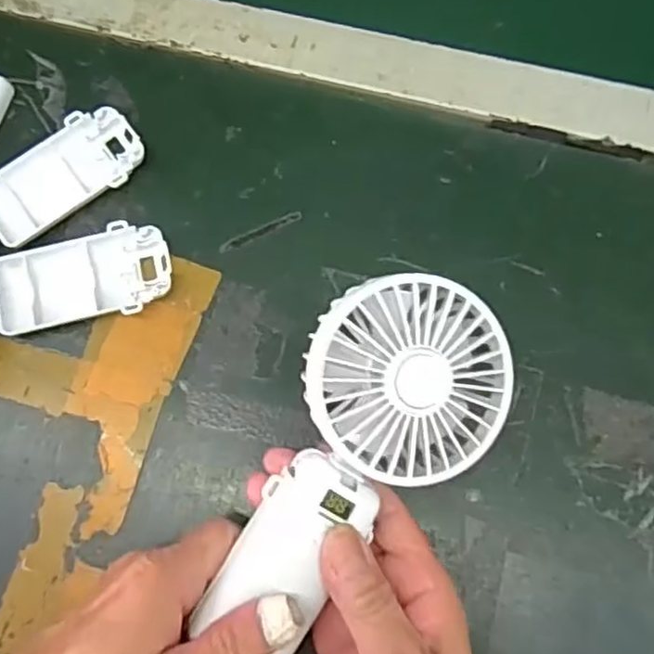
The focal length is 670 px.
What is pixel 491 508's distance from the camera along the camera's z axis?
1.185 ft

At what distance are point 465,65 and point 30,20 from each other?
27.3cm

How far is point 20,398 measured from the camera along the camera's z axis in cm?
35.8

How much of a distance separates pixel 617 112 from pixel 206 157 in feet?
0.806

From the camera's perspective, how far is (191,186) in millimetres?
389

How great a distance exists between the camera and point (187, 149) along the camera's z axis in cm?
39.1

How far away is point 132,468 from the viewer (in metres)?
0.354

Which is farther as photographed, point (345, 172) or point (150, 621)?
point (345, 172)

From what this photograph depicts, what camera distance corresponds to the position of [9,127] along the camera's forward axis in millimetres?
386

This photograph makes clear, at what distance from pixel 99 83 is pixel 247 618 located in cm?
31.4

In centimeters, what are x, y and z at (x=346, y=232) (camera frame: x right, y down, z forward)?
(1.0, -5.6, 38.8)

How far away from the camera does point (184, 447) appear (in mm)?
358

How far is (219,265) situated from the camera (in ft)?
1.245

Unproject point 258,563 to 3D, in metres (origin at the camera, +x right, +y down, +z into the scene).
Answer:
(-0.030, 0.098, 0.289)

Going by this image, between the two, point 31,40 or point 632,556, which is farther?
point 31,40

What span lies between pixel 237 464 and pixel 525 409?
157mm

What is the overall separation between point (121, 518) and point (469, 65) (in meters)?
0.324

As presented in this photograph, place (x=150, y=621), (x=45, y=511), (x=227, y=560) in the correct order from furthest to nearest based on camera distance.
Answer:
(x=45, y=511)
(x=227, y=560)
(x=150, y=621)

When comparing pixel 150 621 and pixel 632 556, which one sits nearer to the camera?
pixel 150 621

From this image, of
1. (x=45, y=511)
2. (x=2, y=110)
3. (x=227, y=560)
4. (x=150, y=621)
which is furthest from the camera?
(x=2, y=110)

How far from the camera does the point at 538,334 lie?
38.1cm

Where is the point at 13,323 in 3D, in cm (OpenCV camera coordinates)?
(-17.1, -0.3, 35.5)

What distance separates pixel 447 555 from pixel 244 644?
0.126m
